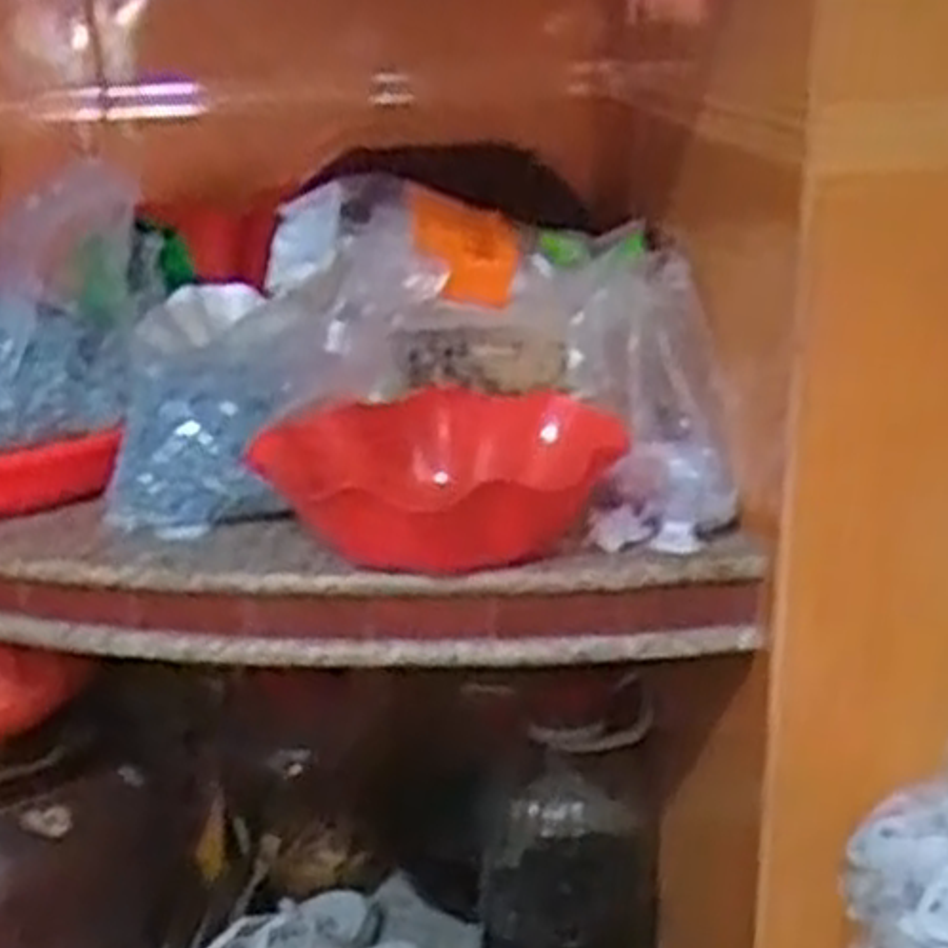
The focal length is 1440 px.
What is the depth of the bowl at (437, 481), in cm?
93.7
